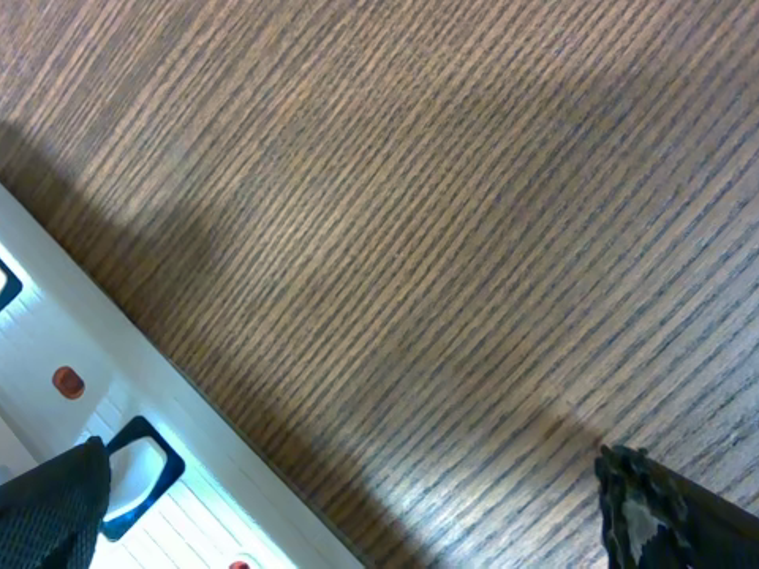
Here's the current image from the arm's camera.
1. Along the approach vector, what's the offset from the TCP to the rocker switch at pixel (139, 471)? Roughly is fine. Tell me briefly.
6 mm or so.
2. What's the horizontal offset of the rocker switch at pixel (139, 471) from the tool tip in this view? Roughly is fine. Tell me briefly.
Best guess: 44 mm to the left.
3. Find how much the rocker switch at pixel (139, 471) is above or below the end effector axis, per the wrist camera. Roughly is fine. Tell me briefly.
Should be 6 mm down.
